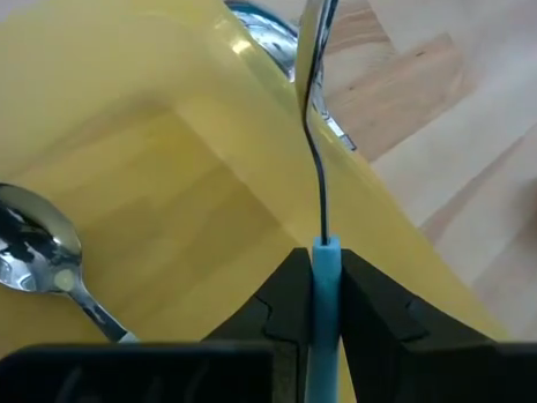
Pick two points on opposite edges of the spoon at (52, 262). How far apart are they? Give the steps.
True size ~ 2.5 cm
Edge pixels: (37, 292), (72, 224)
Apparent size = sqrt((72 - 37)**2 + (292 - 224)**2) = 76 px
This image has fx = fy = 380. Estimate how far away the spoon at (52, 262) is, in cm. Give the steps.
Distance from the camera = focal length * true size / apparent size = 380 * 2.5 / 76 = 12.5 cm
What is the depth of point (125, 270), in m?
0.145
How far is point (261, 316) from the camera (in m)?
0.065
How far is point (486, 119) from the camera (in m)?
0.242
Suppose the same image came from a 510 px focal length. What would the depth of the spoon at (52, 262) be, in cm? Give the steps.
Distance from the camera = focal length * true size / apparent size = 510 * 2.5 / 76 = 16.8 cm
